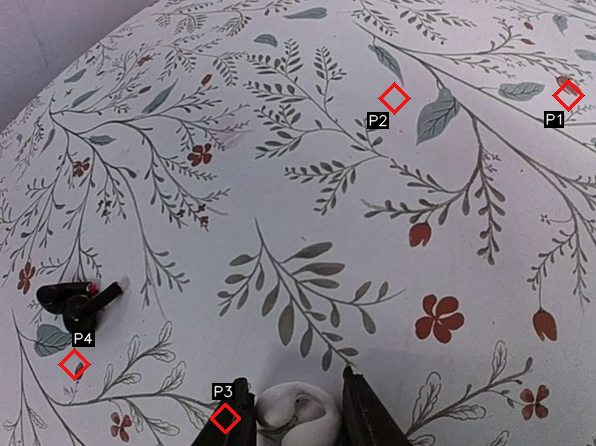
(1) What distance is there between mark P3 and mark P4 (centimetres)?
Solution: 9.7
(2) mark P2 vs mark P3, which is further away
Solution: mark P2
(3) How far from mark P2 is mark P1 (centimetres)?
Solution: 9.9
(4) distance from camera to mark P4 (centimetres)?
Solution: 11.9
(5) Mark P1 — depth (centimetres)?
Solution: 13.1
